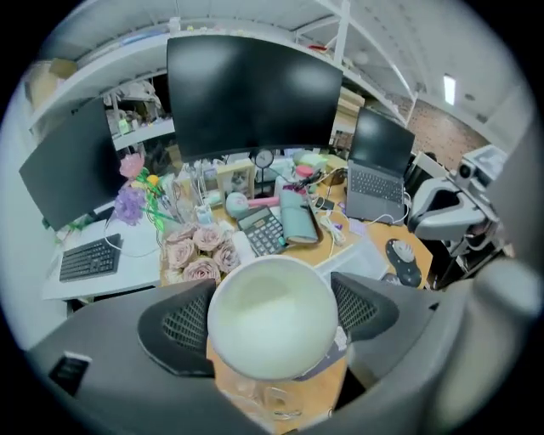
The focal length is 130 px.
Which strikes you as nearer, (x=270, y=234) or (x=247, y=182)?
(x=270, y=234)

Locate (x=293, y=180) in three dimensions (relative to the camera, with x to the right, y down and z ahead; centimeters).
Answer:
(7.4, -12.4, 46.0)

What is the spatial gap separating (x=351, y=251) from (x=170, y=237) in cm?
46.3

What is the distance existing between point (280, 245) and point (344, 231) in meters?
0.26

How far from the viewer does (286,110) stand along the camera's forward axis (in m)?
0.36

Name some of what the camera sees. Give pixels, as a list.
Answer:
- white cup [272,323]

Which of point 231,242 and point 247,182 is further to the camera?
point 247,182

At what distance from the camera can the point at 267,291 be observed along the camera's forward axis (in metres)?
0.08

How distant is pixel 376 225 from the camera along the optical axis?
472mm

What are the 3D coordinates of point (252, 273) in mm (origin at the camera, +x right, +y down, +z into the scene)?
(-13, 38, 77)

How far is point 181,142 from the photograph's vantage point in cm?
28.9

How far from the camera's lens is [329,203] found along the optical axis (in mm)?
511

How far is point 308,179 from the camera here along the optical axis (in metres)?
0.45

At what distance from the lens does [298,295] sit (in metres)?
0.08

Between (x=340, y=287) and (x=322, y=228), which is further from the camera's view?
(x=322, y=228)

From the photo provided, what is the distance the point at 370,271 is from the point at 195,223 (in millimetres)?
476

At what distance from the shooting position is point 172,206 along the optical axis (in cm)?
22.5

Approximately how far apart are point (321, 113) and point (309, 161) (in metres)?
0.21
